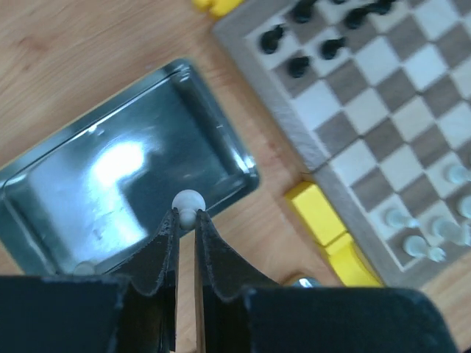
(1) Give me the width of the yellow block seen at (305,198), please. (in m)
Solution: 0.026 m.
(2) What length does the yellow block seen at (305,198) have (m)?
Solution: 0.055 m.
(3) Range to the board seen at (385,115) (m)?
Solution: 0.262 m.
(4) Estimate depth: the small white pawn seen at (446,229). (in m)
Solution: 0.261 m.
